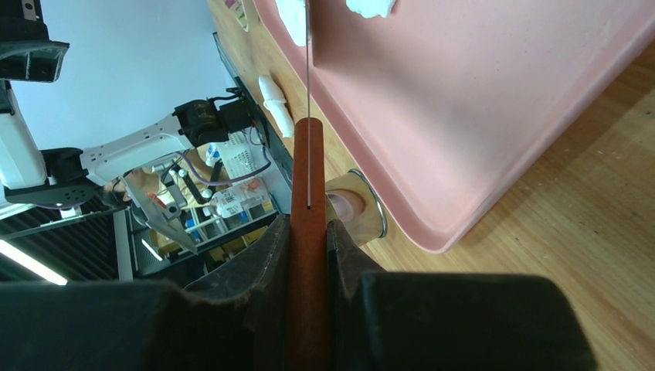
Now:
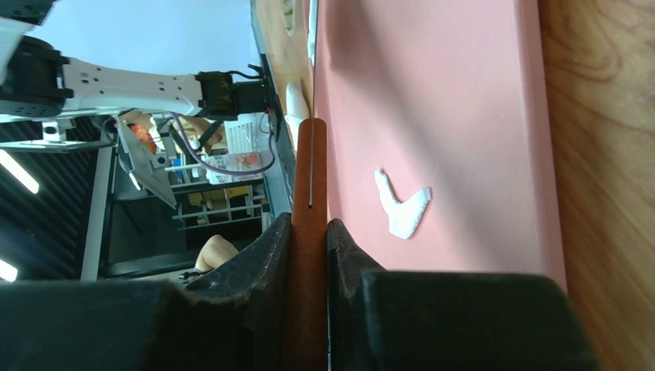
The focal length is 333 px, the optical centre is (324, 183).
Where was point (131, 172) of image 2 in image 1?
[148, 227]
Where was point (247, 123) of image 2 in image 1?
[242, 152]
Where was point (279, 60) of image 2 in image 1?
[249, 71]
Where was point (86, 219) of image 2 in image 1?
hidden
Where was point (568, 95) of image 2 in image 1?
out of view
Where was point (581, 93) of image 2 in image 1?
out of view
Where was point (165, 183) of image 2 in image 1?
[182, 232]
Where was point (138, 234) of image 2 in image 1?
hidden
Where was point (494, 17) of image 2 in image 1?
out of view
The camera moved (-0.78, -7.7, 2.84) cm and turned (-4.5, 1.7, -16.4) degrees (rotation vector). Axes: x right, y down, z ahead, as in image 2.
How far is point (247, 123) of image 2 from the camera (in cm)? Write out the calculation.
In image 1: (242, 152)
Lens distortion: small
Corrected for the turn = (242, 152) rotated by (4.5, -1.7, 16.4) degrees = (247, 102)
Shift in y = 102 - 123 = -21 px
Pixels from centre = 102 - 183 = -81 px
Depth = (focal length · move down - pixels from centre · move ahead) / shift = (333 · (-7.7) - (-81) · 2.84) / (-21) = (-2564.1 - (-230.04)) / (-21) = -2334.06 / (-21) = 111.1 cm
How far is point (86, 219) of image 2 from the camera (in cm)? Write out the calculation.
In image 1: hidden, so can't triangulate
Depth ≈ 403.0 cm
